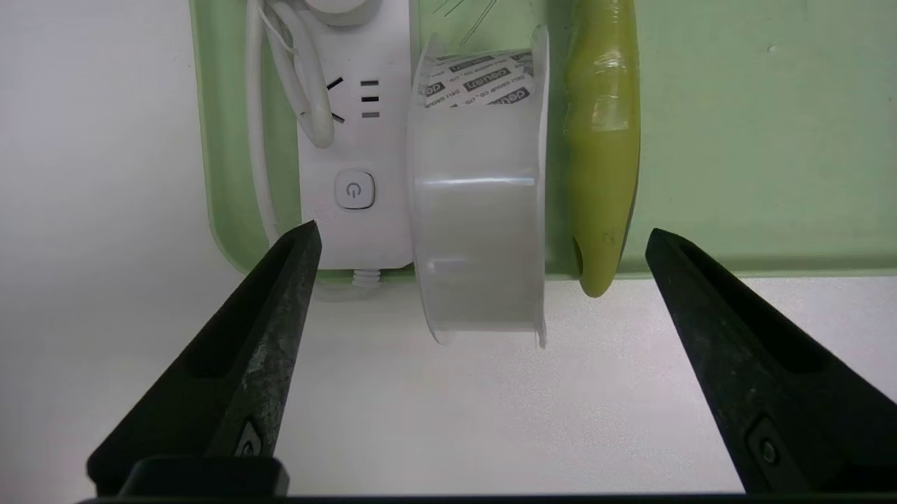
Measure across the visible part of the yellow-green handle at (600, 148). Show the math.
Actual span ≈ 2.6 cm
Edges: (570, 148), (639, 148)
Span in the image = 639 - 570 = 69 px
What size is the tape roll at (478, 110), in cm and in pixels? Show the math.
Actual span ≈ 8.3 cm
Edges: (475, 331), (478, 54)
Span in the image = √((478 - 475)² + (331 - 54)²) = 277 px
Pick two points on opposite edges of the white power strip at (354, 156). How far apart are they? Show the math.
Actual span ≈ 9.7 cm
Edges: (354, 27), (355, 269)
Span in the image = √((355 - 354)² + (269 - 27)²) = 242 px
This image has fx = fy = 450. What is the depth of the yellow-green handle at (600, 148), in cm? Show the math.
Distance from the camera = focal length · actual span / span in the image = 450 · 2.6 / 69 = 17.0 cm
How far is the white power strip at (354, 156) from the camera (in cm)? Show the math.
Distance from the camera = focal length · actual span / span in the image = 450 · 9.7 / 242 = 18.0 cm
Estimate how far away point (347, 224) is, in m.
0.187
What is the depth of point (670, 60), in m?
0.197
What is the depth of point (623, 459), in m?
0.219
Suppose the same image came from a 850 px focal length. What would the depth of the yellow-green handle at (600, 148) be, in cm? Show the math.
Distance from the camera = focal length · actual span / span in the image = 850 · 2.6 / 69 = 32.0 cm
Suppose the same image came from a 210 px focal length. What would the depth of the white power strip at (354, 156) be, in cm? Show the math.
Distance from the camera = focal length · actual span / span in the image = 210 · 9.7 / 242 = 8.4 cm
